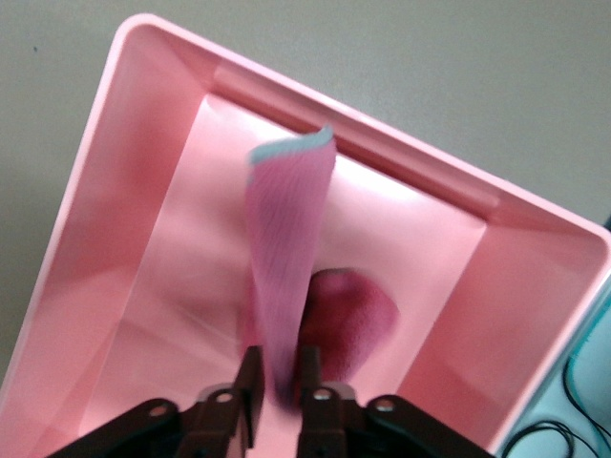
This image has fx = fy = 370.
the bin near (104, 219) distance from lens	0.199 m
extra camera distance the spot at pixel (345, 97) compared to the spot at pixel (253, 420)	0.122 m
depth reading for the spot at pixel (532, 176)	0.261 m
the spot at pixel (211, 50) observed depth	0.155 m
